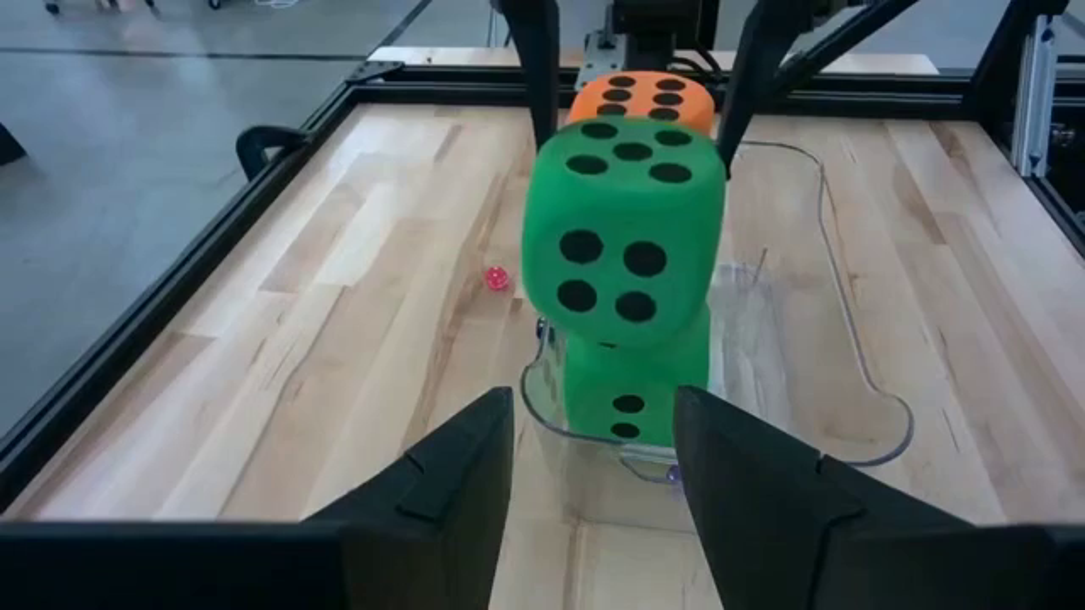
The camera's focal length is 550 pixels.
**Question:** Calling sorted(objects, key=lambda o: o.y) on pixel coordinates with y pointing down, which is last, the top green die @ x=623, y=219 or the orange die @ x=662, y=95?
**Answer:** The top green die

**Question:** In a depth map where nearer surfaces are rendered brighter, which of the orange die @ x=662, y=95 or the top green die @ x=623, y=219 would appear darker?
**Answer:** The orange die

